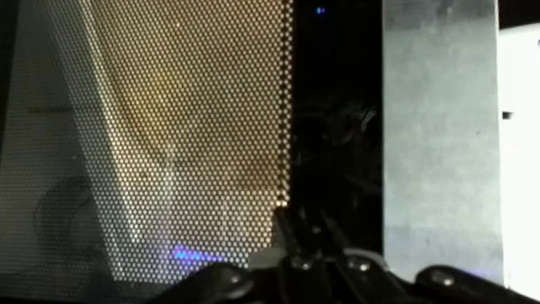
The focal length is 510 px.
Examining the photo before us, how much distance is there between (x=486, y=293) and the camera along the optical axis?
118 millimetres

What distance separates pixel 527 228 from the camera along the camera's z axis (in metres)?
0.449

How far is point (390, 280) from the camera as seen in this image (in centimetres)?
12.2

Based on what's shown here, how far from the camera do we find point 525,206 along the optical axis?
45.1 centimetres

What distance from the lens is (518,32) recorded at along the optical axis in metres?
0.423

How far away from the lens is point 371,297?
11.2cm

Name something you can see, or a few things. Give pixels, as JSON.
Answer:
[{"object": "microwave door", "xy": [184, 122]}]
